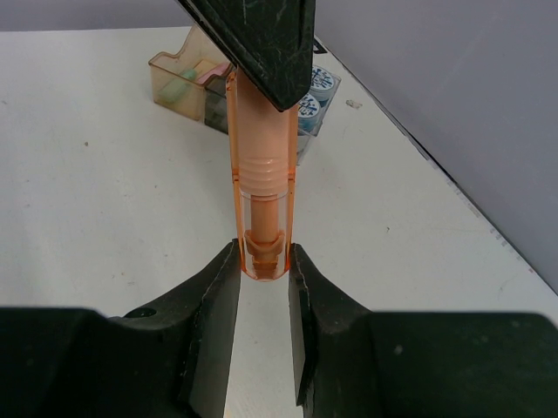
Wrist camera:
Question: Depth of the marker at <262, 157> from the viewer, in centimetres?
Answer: 12.6cm

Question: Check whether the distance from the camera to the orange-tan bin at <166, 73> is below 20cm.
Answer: no

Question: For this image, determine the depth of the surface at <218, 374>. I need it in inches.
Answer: 3.7in

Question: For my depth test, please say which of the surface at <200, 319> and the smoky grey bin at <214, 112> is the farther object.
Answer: the smoky grey bin at <214, 112>

